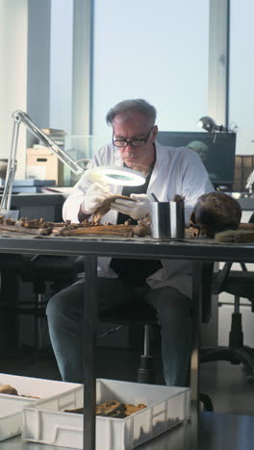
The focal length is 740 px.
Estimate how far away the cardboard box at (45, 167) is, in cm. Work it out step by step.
Edges: (28, 148), (62, 184)
Physical size ≈ 36.3 cm
Apparent size = √((62 − 28)² + (184 − 148)²) = 50 px
Distance from the camera = focal length × physical size / apparent size = 740 × 36.3 / 50 = 537.2 cm
